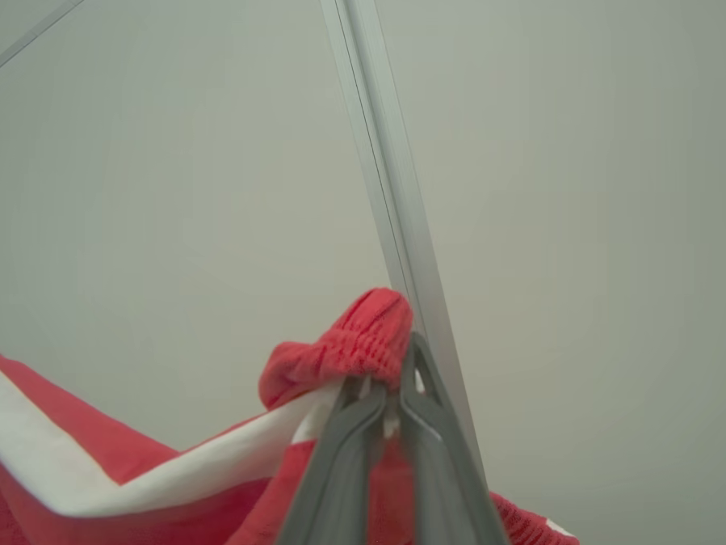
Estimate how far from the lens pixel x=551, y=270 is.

40 cm

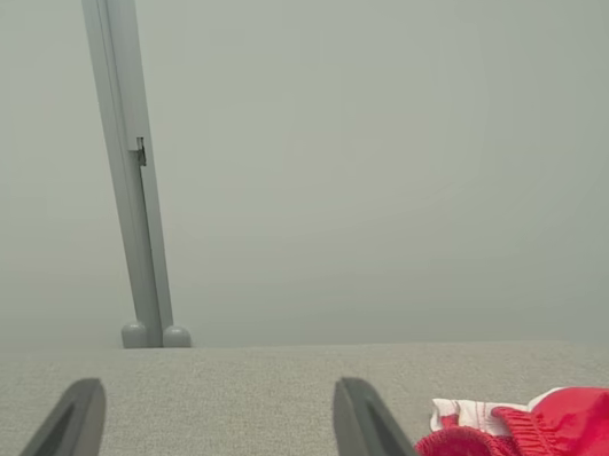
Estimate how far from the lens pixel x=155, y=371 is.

44 cm

